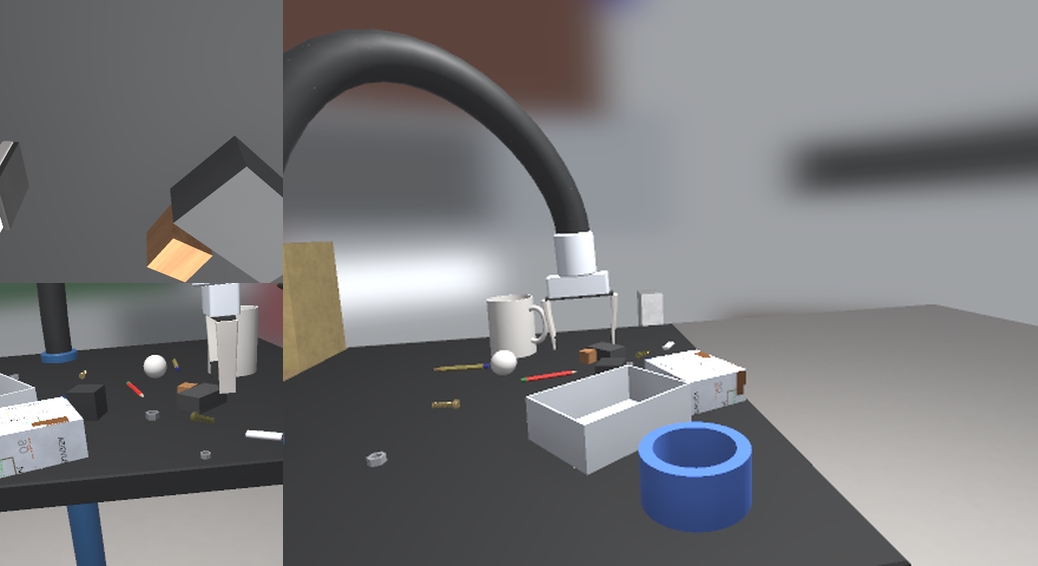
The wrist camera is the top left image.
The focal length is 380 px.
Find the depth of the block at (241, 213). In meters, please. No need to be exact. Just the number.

0.16

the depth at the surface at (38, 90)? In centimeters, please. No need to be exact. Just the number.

16

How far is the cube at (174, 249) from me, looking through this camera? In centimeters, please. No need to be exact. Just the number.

17

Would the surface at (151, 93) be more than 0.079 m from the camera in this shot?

Yep

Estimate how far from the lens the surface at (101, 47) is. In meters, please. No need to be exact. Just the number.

0.15

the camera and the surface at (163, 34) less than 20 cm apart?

Yep

